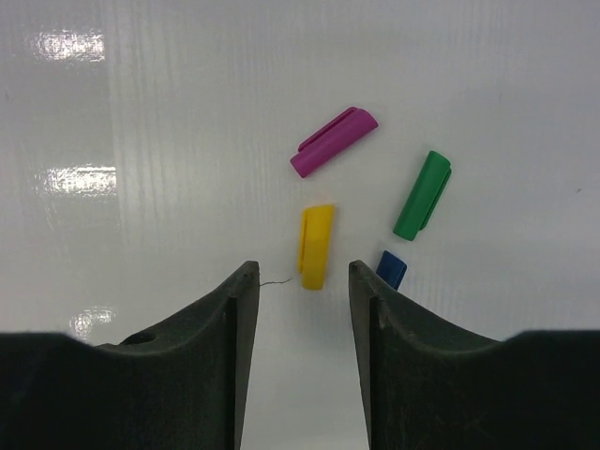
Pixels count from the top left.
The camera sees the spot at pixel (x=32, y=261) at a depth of 0.182 m.
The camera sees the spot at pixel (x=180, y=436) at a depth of 0.066 m.
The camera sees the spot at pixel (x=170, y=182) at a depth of 0.176 m.
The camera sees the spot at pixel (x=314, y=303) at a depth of 0.187 m.
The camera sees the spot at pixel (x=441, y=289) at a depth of 0.186 m.
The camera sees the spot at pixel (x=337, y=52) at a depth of 0.166 m.
